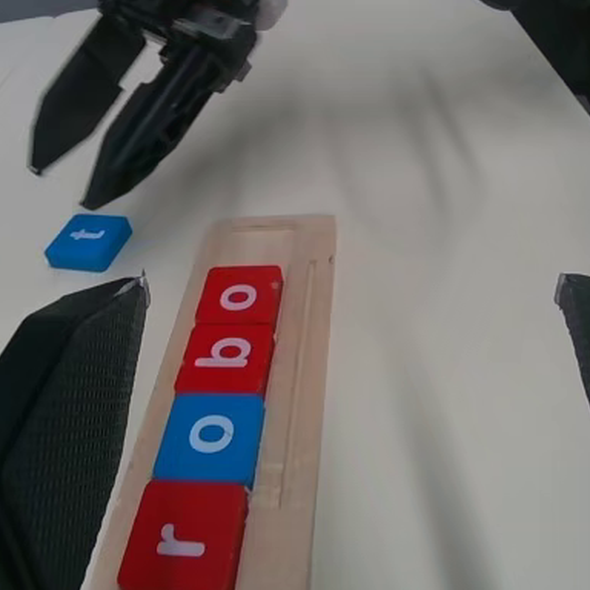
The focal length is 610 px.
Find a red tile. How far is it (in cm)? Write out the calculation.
Pixel: (229, 355)
Edges: (184, 357), (268, 360)
Size in pixels = sqrt((268 - 184)^2 + (360 - 357)^2) = 84 px
Physical size ≈ 3.3 cm
Distance from the camera = focal length * physical size / size in pixels = 610 * 3.3 / 84 = 24.0 cm
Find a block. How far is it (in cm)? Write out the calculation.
Pixel: (188, 530)
Edges: (129, 537), (241, 544)
Size in pixels = sqrt((241 - 129)^2 + (544 - 537)^2) = 112 px
Physical size ≈ 3.4 cm
Distance from the camera = focal length * physical size / size in pixels = 610 * 3.4 / 112 = 18.5 cm
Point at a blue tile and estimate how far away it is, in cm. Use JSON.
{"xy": [88, 243], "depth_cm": 30.2}
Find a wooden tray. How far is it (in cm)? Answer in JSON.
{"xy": [297, 243], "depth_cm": 29.2}
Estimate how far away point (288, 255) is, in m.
0.285
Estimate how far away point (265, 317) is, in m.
0.249
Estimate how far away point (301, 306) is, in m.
0.258
